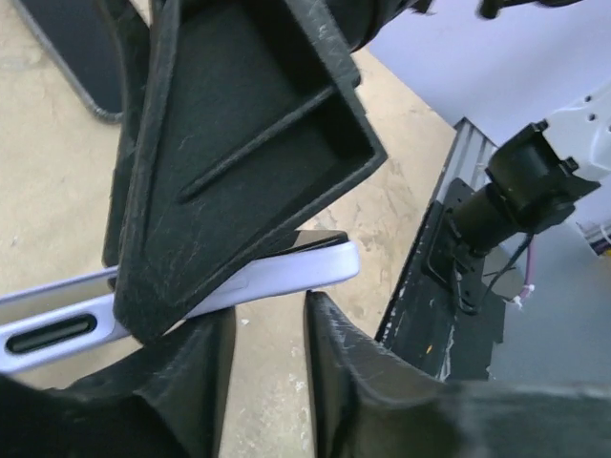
Distance from camera: which is greater, the point at x=31, y=45 or the point at x=127, y=417?

the point at x=31, y=45

Distance from camera: which is greater, the point at x=246, y=430 or the point at x=369, y=149?

the point at x=246, y=430

Distance from camera: which is greater, the point at x=154, y=408 or the point at x=249, y=34?

the point at x=249, y=34

how far away is the point at x=391, y=59 from the camera in this shot

693 mm

